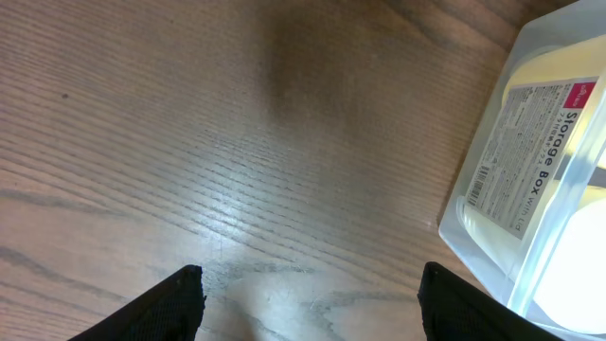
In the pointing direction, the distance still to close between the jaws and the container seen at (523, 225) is 51 mm.
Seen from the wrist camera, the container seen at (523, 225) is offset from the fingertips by 105 mm right.
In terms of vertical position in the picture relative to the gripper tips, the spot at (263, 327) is further down.
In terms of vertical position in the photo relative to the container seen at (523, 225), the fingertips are further down.
